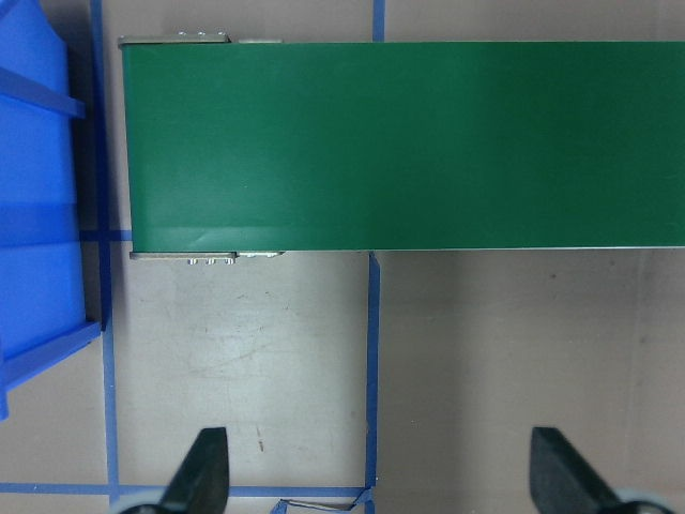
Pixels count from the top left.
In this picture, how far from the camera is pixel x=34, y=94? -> Roughly 35.5 cm from the viewpoint.
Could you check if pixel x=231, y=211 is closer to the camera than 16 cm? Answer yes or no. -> No.
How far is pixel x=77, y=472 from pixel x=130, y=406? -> 8.3 cm
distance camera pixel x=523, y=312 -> Maybe 45.0 cm.
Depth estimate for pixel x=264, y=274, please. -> Roughly 44.5 cm from the viewpoint.
